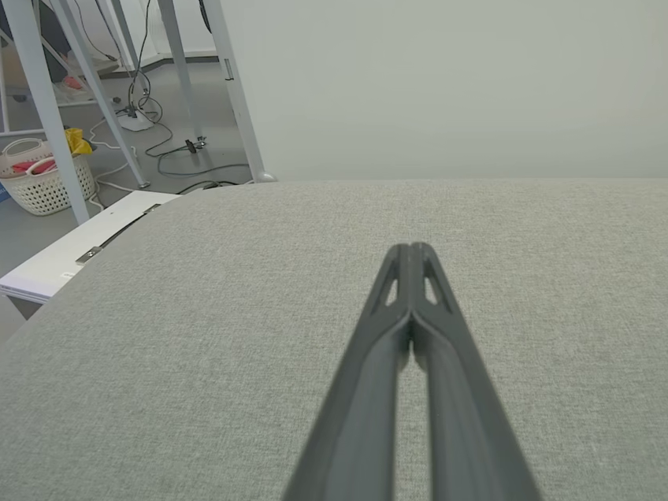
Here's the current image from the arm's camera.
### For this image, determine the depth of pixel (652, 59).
Its depth is about 0.47m.

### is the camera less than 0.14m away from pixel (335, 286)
no

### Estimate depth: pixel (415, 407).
Approximately 0.22m.

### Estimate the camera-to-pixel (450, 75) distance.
The depth is 0.57m.

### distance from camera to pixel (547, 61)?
0.51m from the camera.

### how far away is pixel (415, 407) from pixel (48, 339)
That's roughly 0.29m.

